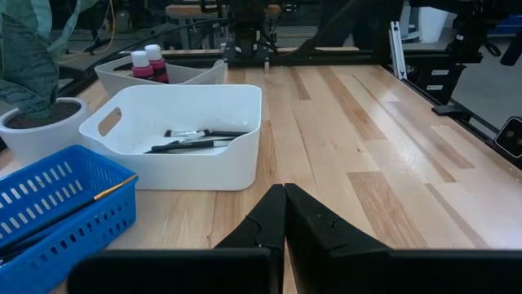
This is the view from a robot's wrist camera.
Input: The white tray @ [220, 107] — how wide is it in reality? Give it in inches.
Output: 7.0 in.
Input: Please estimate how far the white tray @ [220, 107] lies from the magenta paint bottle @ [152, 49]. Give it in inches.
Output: 7.8 in.
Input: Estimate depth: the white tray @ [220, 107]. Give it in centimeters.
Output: 39.1 cm.
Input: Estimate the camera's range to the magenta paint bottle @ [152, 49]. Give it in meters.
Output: 0.473 m.
